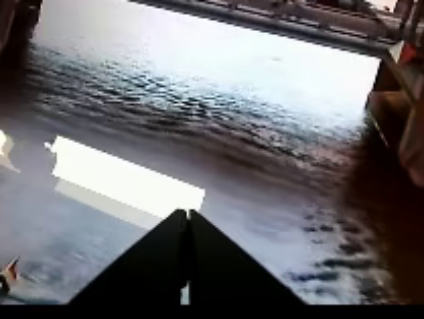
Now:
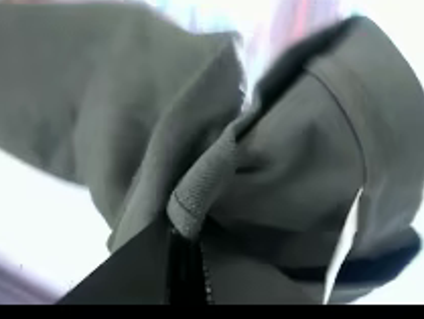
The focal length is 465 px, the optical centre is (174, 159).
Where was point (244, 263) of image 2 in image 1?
on the gripper
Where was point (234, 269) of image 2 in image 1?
on the gripper
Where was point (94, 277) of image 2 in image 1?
on the gripper
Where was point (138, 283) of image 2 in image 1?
on the gripper
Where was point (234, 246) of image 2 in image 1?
on the gripper
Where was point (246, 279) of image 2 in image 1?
on the gripper
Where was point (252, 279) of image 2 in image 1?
on the gripper
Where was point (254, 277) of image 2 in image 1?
on the gripper
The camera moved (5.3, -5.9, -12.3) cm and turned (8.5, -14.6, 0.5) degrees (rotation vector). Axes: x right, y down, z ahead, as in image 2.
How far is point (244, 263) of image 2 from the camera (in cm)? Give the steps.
Same point in image 1: it moves with the camera, so can't triangulate
Depth by eye ≈ 11.9 cm
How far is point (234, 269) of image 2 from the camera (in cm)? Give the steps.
Same point in image 1: it moves with the camera, so can't triangulate
Depth by eye ≈ 11.6 cm
